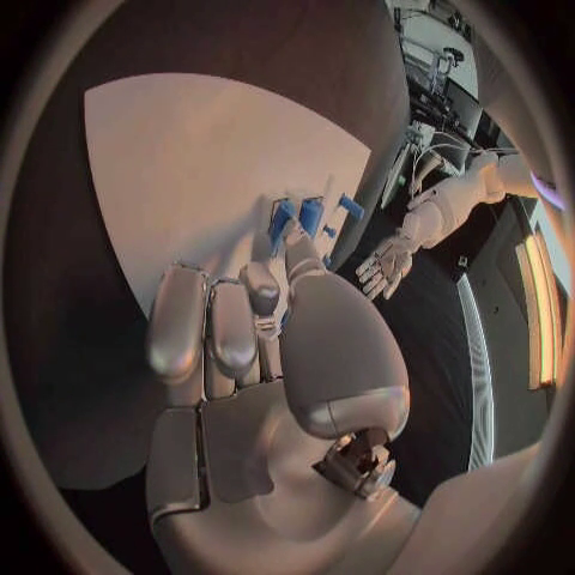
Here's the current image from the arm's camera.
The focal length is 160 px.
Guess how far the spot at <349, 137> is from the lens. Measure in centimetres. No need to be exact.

18 cm

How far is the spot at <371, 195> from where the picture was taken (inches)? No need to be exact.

18 in

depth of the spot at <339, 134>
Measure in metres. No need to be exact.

0.16 m

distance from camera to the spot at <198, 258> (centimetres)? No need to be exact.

11 cm

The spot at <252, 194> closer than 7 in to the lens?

Yes

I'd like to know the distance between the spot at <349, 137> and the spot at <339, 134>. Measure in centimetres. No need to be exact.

3 cm

